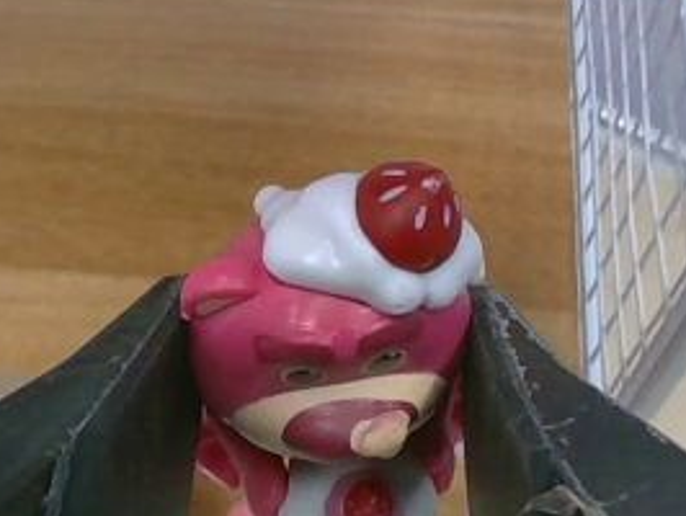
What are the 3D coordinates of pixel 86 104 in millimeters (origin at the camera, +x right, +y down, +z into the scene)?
(-58, -35, 227)

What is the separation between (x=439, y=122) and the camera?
222 mm

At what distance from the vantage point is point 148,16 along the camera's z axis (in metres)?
0.239

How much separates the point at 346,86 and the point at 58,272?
0.245 feet

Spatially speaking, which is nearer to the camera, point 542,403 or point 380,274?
point 542,403

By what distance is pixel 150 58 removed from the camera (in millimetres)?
233

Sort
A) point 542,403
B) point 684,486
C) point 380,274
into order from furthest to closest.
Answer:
1. point 380,274
2. point 542,403
3. point 684,486

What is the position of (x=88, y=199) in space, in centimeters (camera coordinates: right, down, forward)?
(-5.3, -1.3, 21.5)

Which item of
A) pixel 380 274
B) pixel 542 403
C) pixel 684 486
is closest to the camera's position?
pixel 684 486

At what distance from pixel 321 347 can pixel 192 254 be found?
0.302 feet

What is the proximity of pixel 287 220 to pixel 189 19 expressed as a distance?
130 mm

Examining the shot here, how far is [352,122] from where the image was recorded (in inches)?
8.77

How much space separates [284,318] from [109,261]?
0.094 m

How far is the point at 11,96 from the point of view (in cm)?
22.8

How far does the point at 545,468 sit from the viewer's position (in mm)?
82

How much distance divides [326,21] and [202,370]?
0.146m

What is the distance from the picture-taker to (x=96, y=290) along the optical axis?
0.670 ft

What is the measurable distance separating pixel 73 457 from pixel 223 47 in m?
0.162

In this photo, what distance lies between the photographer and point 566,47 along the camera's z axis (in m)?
0.233

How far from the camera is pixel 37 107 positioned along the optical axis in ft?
0.743

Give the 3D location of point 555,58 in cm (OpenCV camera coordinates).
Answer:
(5.0, -4.7, 23.1)
